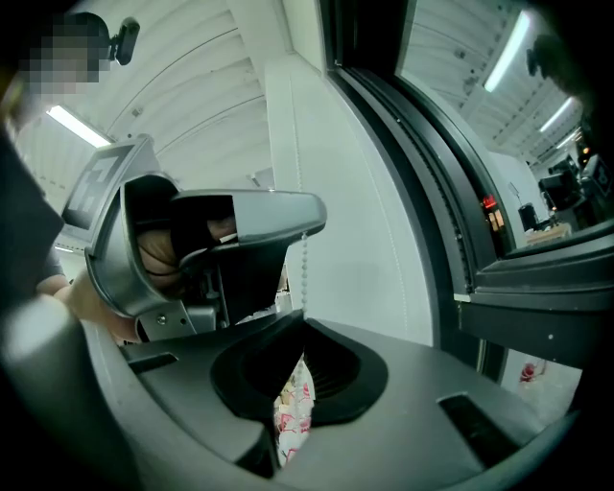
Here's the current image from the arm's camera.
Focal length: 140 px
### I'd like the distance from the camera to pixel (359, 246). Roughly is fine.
0.24 m

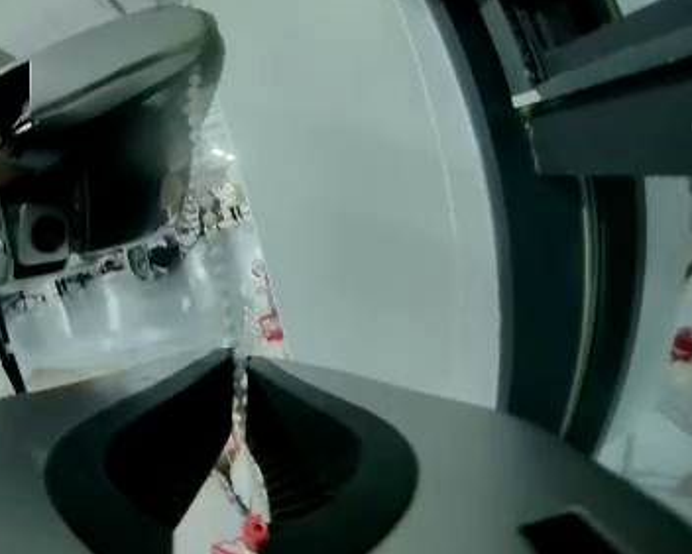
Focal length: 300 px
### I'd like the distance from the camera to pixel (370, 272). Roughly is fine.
0.32 m

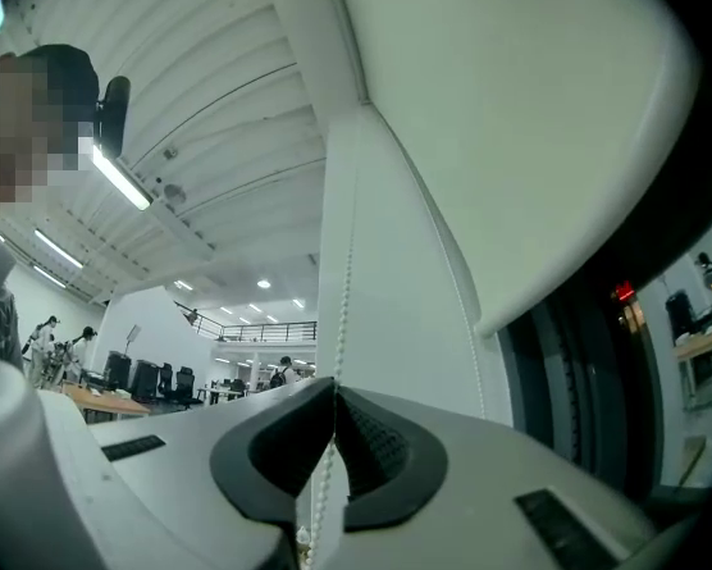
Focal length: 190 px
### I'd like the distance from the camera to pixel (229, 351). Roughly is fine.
3.89 m

